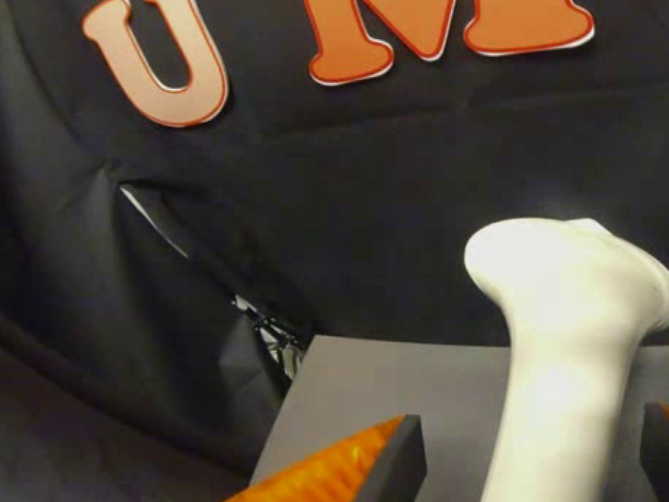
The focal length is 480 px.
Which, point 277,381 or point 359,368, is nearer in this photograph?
point 359,368

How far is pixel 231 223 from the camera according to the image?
0.961 m

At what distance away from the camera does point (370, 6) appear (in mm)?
519

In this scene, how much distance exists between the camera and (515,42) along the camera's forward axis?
49.1 cm

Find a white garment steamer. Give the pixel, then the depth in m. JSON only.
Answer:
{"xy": [550, 448], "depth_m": 0.124}

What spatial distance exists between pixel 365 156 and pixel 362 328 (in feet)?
1.650

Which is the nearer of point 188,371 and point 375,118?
point 375,118

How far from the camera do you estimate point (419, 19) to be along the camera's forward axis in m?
0.512

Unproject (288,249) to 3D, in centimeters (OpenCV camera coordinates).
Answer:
(-9.3, -0.3, 95.5)

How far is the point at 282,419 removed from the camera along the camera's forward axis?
0.251m

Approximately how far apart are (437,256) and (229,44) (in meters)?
0.524

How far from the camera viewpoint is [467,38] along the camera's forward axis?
51.0 centimetres

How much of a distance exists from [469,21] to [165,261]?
85.7 centimetres

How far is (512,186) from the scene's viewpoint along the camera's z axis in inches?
25.65

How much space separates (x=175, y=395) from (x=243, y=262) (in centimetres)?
41.1

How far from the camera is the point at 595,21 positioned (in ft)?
1.425

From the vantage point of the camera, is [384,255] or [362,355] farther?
[384,255]

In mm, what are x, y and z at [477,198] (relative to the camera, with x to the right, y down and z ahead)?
(213, -91, 689)
